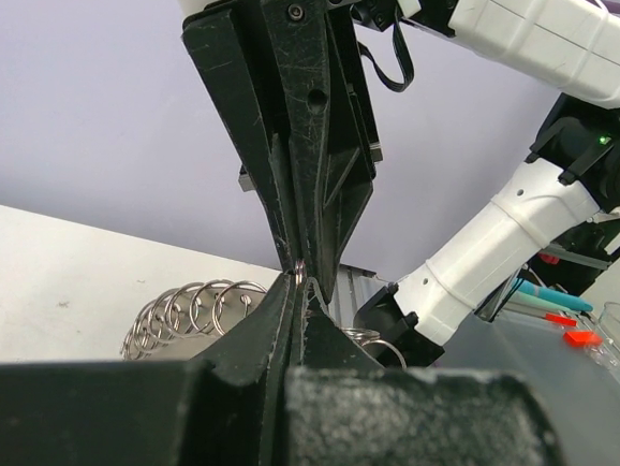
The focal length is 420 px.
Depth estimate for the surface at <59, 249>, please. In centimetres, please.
Estimated at 59 centimetres.
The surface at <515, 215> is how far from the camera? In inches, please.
It's 15 inches away.
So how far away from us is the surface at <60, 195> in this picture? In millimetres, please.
The depth is 699 millimetres.
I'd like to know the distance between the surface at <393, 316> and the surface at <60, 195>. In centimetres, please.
approx 59 centimetres
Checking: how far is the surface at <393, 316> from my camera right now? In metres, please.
Around 0.42 metres.
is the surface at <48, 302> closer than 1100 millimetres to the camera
yep
